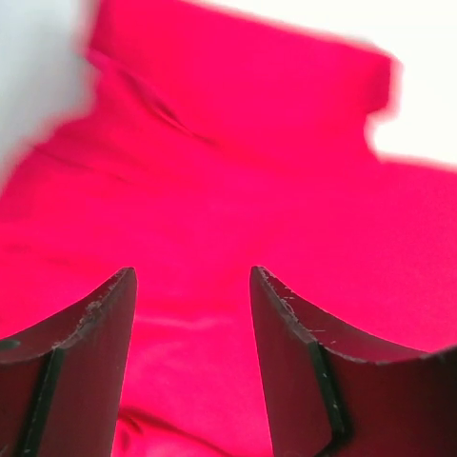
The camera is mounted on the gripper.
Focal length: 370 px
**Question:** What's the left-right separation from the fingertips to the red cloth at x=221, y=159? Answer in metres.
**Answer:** 0.017 m right.

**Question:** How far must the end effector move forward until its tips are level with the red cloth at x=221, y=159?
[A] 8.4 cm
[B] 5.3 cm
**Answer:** [A] 8.4 cm

